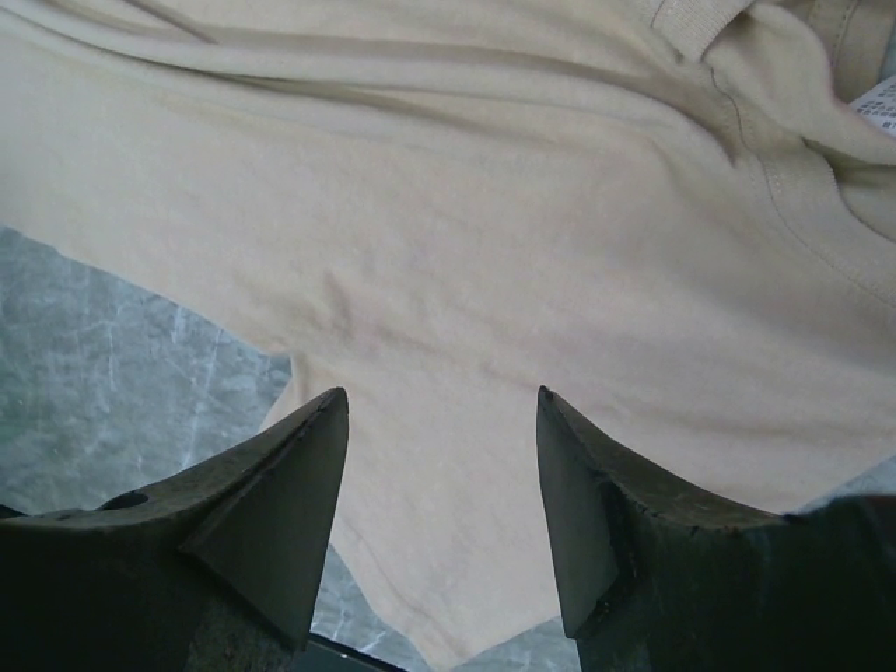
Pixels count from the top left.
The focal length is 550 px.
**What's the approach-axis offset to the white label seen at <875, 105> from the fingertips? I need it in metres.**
Roughly 0.069 m ahead of the tips.

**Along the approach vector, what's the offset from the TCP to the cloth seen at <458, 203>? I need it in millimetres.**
106 mm or so.

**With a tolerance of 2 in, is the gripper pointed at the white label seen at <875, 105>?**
No.

